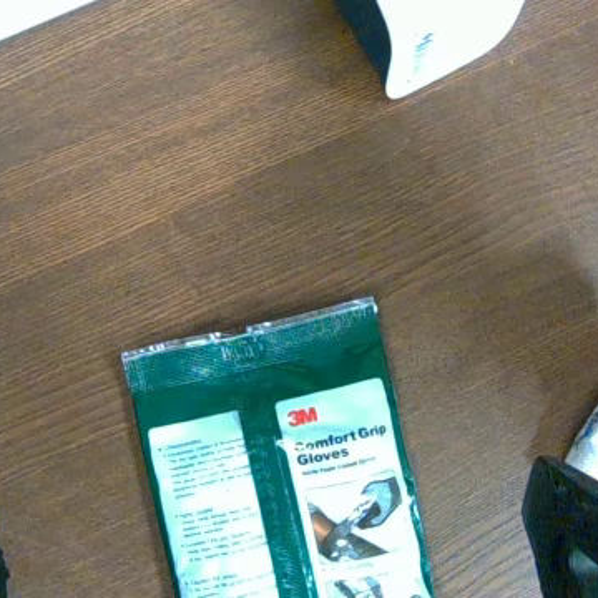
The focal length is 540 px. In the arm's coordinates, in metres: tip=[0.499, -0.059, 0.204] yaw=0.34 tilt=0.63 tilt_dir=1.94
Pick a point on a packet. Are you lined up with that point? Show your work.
Packet: pixel (281, 475)
Where the gripper would land if lowered vertically: (267, 426)
Error right in the image ≈ 0.008 m
Error up in the image ≈ -0.025 m
Image right, in the arm's axes = (cos(yaw), sin(yaw)) = (cos(0.34), sin(0.34)) = (0.943, 0.333)
Image up, in the arm's axes = (-sin(yaw), cos(yaw)) = (-0.333, 0.943)
Move = error right * image right + error up * image up = 0.008 * (0.943, 0.333) + (-0.025) * (-0.333, 0.943) = (0.016, -0.021) m
Goal = tip + move = (0.499, -0.059) + (0.016, -0.021) = (0.515, -0.080) m
Distance to move = sqrt(0.016^2 + (-0.021)^2) = 0.026 m
Lined up (within 0.02 m)? 0.026 >= 0.02, so no
